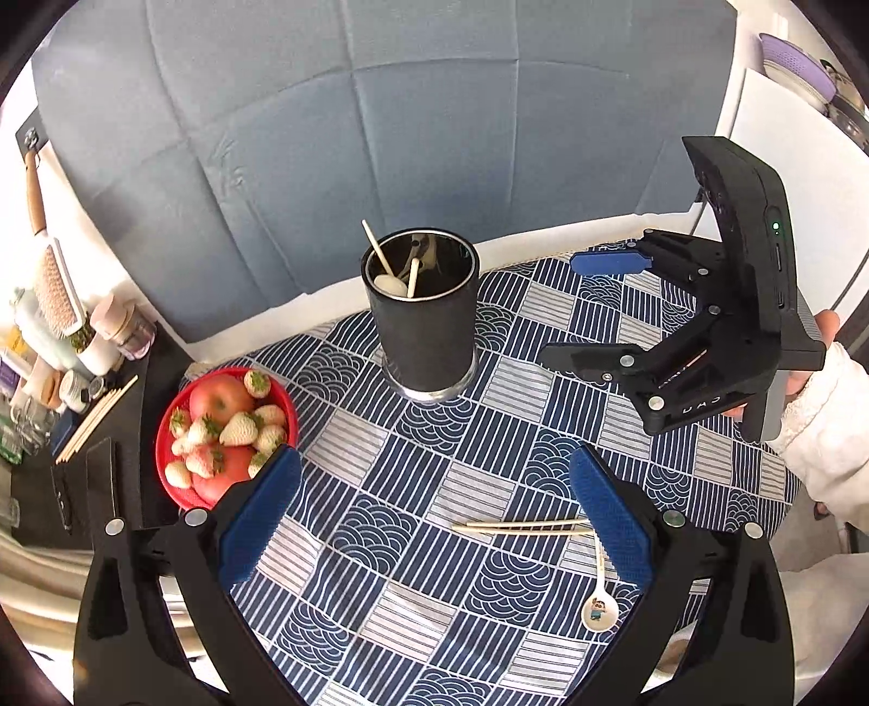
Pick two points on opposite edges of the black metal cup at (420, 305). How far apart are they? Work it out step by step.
True span ≈ 19.1 cm
Endpoints: (420, 228), (420, 401)
Span in pixels = 401 - 228 = 173 px
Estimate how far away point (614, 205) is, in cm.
54.7
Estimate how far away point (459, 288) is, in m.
0.264
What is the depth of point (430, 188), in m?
0.414
